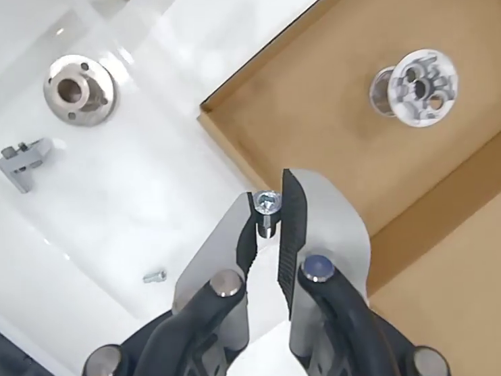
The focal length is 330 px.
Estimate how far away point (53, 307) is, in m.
0.315
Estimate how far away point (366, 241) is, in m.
0.096
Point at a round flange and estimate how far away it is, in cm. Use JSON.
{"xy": [79, 88], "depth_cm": 26.6}
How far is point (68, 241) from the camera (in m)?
0.304
